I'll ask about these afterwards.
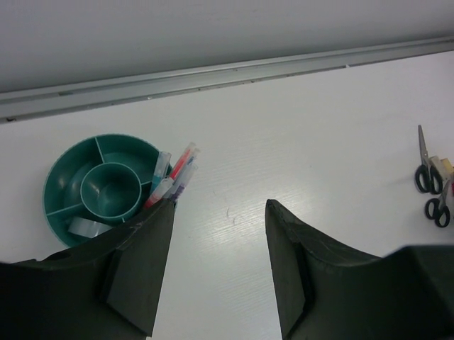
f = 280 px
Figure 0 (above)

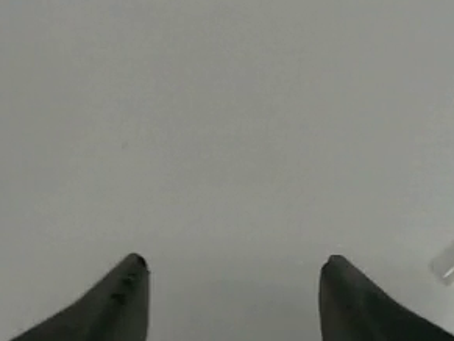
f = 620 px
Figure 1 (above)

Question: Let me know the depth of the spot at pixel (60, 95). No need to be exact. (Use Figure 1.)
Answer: About 42 cm from the camera.

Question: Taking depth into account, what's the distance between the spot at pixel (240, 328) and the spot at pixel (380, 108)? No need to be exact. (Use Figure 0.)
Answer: approx 52 cm

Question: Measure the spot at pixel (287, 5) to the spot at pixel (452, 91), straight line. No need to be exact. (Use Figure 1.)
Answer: It comes to 12 cm.

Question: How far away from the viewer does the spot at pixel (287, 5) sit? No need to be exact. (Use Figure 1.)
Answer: Roughly 39 cm.

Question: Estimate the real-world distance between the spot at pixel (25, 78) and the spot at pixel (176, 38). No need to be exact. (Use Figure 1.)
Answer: Best guess: 12 cm.

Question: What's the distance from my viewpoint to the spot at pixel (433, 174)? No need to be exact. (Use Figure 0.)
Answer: Close to 58 cm.

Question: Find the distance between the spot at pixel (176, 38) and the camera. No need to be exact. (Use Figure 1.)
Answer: The depth is 41 cm.

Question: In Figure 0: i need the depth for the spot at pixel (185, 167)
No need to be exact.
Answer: Looks like 32 cm.

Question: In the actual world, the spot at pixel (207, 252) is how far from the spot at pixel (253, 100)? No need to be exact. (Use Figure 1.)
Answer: Roughly 10 cm.

